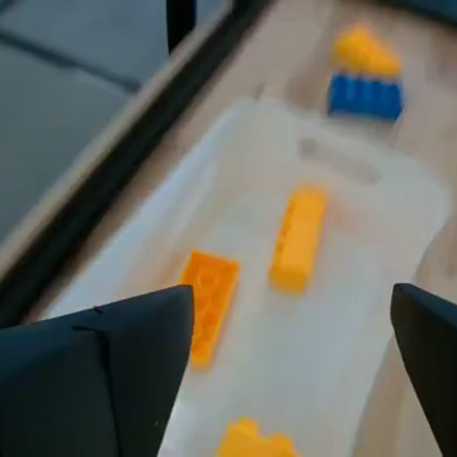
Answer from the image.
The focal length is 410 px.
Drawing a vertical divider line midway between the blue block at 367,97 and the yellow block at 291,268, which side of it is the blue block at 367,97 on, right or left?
right
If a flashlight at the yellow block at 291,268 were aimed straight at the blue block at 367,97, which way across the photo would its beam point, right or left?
right
